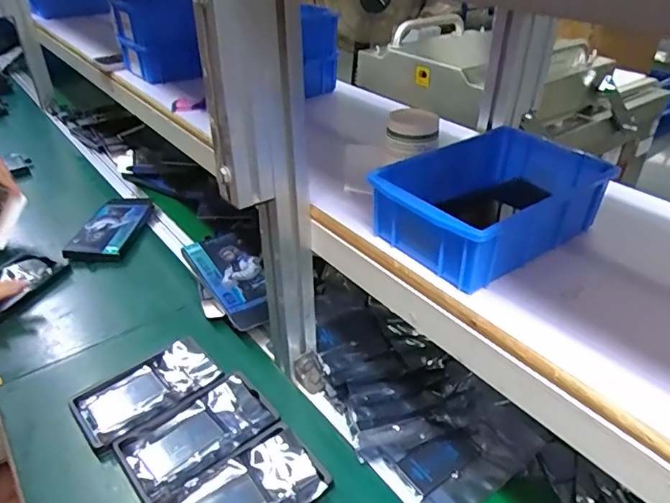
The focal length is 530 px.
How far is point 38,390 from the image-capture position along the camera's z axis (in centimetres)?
62.8

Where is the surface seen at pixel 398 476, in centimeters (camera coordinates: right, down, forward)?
(6.5, 23.0, 53.6)

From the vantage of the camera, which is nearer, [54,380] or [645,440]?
[645,440]

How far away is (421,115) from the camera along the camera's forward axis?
531 millimetres

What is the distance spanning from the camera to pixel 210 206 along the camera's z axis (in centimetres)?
83.1

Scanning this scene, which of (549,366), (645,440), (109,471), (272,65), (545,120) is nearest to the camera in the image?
(645,440)

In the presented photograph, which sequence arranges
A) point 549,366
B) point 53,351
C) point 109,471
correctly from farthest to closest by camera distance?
point 53,351 > point 109,471 > point 549,366

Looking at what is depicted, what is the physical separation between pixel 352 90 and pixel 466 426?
0.569 m

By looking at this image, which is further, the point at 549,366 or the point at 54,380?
the point at 54,380

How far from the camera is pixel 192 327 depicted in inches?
27.94

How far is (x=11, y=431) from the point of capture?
23.36 inches

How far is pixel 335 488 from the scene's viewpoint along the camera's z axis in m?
0.534

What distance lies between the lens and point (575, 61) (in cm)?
127.7

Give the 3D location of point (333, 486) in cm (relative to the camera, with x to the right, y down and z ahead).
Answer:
(-0.1, 23.5, 52.4)

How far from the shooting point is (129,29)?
810 millimetres

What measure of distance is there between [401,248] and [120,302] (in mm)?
471

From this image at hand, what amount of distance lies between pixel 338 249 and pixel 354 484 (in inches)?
9.44

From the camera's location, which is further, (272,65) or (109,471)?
(109,471)

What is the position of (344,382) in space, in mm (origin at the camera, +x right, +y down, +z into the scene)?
(11, 154, 617)

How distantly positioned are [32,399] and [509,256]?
0.561 meters

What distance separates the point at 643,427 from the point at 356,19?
1721 millimetres

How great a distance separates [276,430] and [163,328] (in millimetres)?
234

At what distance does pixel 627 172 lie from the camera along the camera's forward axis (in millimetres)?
1752
